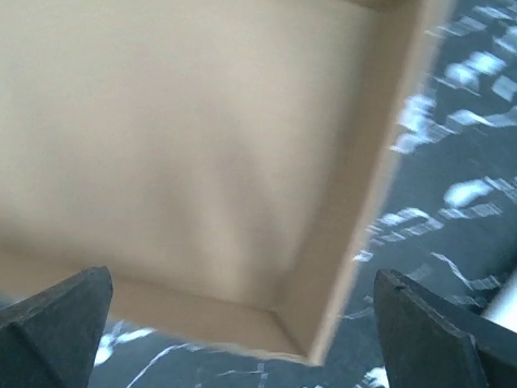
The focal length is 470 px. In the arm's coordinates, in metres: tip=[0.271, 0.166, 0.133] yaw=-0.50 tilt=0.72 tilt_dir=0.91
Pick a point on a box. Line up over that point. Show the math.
Box: at (117, 111)
Spot straight below the gripper: (216, 218)
Gap right in the picture ≈ -0.051 m
Gap up in the picture ≈ 0.058 m
Picture right, in the arm's axes = (cos(yaw), sin(yaw)) = (cos(-0.50), sin(-0.50)) = (0.878, -0.479)
Picture up, in the arm's axes = (-sin(yaw), cos(yaw)) = (0.479, 0.878)
Move = gap right × picture right + gap up × picture up = -0.051 × (0.878, -0.479) + 0.058 × (0.479, 0.878) = (-0.017, 0.075) m
Target = tip + move = (0.271, 0.166) + (-0.017, 0.075) = (0.254, 0.241) m
Distance to move = √((-0.017)² + 0.075²) = 0.077 m
Already lined up (within 0.02 m)? 0.077 ≥ 0.02, so no
